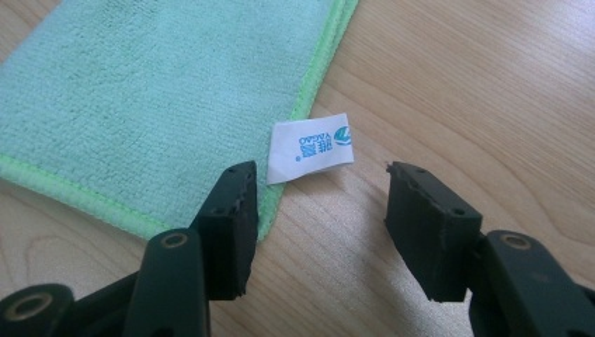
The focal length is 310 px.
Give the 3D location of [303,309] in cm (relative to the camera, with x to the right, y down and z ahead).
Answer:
(0.2, 4.7, 10.1)

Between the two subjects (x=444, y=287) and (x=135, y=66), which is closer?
(x=444, y=287)

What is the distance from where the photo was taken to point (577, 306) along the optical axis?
0.156 ft

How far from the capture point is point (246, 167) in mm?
91

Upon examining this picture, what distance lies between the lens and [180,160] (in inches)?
4.04

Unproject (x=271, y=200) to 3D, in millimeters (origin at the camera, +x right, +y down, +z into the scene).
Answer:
(-9, 12, 113)

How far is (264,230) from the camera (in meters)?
0.109

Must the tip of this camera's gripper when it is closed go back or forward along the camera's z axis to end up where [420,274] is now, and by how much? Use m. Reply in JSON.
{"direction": "back", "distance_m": 0.036}

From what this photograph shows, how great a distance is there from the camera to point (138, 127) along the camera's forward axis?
109mm

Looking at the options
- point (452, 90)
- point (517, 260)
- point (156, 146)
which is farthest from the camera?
point (452, 90)

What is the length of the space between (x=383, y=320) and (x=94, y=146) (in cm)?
11.4

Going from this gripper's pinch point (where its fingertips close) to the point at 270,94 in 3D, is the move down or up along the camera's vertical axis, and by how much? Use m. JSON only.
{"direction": "up", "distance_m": 0.035}

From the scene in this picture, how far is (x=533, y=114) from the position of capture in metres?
0.128

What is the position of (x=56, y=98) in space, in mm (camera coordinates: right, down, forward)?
(-91, -26, 114)

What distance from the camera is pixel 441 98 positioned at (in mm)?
131

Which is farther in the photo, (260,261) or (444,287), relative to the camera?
(260,261)

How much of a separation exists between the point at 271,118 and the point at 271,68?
26 millimetres

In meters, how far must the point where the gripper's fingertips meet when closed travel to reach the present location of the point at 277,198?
0.017

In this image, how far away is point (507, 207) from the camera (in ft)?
0.371

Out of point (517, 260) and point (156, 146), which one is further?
point (156, 146)

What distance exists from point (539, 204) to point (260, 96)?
0.113m

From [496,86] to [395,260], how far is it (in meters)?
0.090

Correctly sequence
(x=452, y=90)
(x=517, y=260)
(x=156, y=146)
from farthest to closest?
(x=452, y=90)
(x=156, y=146)
(x=517, y=260)

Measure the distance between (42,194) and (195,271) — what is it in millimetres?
94

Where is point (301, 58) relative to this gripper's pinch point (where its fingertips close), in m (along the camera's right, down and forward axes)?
(-0.007, -0.052, 0.013)

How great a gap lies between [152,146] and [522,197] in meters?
0.137

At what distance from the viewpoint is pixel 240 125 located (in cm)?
10.9
